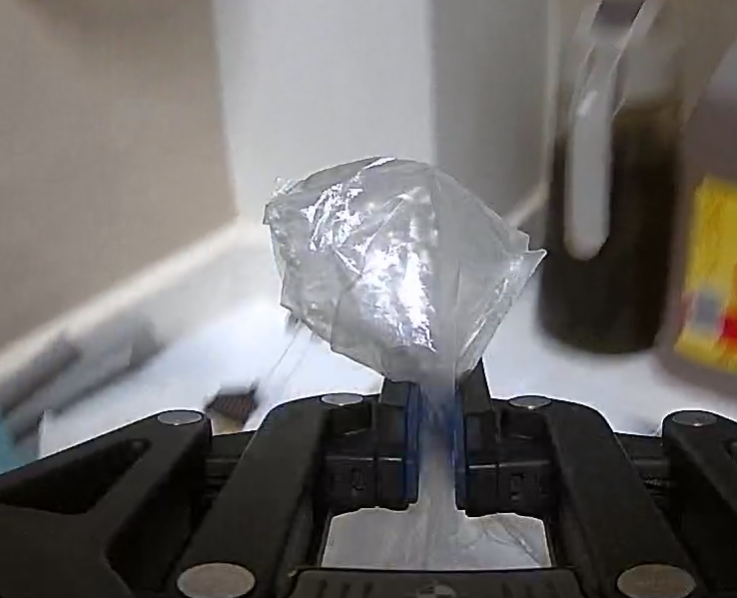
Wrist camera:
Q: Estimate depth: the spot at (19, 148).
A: 33.8 cm
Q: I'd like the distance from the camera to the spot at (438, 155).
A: 37.4 cm
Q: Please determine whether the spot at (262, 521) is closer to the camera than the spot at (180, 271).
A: yes
